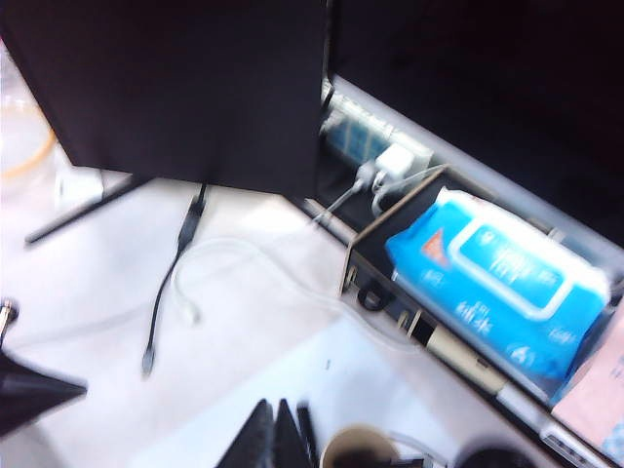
Edge to edge, how wide is the blue wipes pack (centimetres)? Leave out the unit. Answer: 13.7
